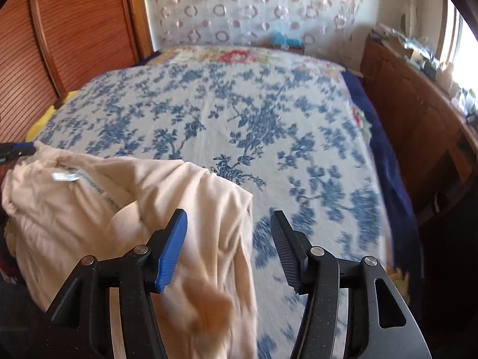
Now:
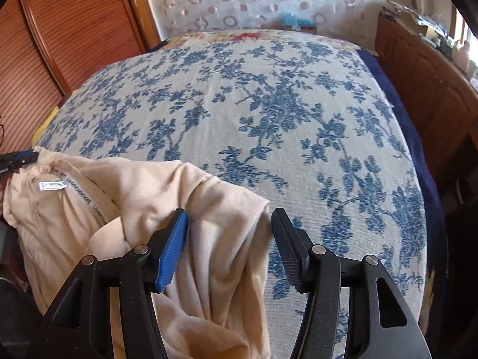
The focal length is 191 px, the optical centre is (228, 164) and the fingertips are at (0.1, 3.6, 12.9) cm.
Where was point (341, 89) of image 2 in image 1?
[314, 112]
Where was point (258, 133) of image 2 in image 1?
[244, 145]
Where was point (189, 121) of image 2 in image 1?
[189, 132]
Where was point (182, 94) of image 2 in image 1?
[181, 109]
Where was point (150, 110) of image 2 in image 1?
[154, 120]
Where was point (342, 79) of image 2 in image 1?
[317, 103]
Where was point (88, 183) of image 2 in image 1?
[101, 177]
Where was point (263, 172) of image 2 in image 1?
[247, 174]
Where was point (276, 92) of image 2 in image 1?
[260, 112]
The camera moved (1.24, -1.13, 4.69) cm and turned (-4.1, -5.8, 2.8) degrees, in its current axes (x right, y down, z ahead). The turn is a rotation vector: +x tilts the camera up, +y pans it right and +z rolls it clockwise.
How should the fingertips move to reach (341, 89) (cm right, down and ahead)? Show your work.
Match in image 1: (314, 112)
Lens distortion: too large to triangulate
Estimated depth ≈ 19.8 cm
Right of the camera ≈ 14.2 cm
Down from the camera ≈ -9.4 cm
Offset = (right, down, depth) - fingertips = (14.2, -9.4, 19.8) - (0.1, 3.6, 12.9) = (14.1, -13.0, 6.9) cm
Between the fingers? no
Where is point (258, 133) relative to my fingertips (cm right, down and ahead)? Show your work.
Match in image 1: (244, 145)
Lens distortion: small
With the camera's turn undone = (244, 145) rotated by (4.1, 5.8, -2.8) degrees = (263, 129)
Shift in x = 263 - 258 = 5 px, too small to triangulate
Estimated depth ≈ 17.5 cm
Right of the camera = (x - centre x) * depth / focal length = (258 - 228) * 17.5 / 191 = 2.7 cm
Down from the camera = (y - centre y) * depth / focal length = (133 - 164) * 17.5 / 191 = -2.8 cm
Offset = (right, down, depth) - fingertips = (2.7, -2.8, 17.5) - (0.1, 3.6, 12.9) = (2.6, -6.4, 4.6) cm
Between the fingers? no
